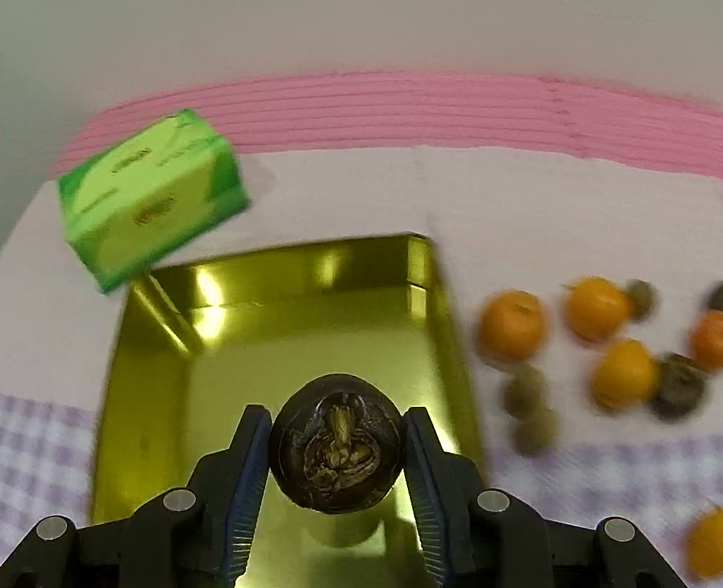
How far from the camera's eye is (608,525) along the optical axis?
6.4 centimetres

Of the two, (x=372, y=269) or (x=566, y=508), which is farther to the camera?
(x=372, y=269)

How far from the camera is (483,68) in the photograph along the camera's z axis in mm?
424

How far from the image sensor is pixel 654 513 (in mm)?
171

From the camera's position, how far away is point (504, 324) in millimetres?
218

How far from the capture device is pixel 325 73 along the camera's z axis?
0.45 meters

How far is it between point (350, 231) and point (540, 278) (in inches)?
5.23

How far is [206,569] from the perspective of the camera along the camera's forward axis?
0.06 meters

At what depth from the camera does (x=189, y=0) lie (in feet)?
1.20

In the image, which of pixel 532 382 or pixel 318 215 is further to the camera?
pixel 318 215

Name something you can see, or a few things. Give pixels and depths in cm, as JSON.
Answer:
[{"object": "shiny gold metal tin", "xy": [162, 363], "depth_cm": 24.3}]

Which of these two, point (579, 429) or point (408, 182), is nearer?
point (579, 429)

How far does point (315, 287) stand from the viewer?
0.26 meters

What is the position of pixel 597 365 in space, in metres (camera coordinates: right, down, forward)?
(0.132, 0.039, 0.215)

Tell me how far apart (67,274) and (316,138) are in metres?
0.25

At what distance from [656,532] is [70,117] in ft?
2.46

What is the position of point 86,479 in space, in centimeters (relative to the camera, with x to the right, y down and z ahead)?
(-16.1, 11.0, 20.3)

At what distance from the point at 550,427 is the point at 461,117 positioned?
0.963 feet
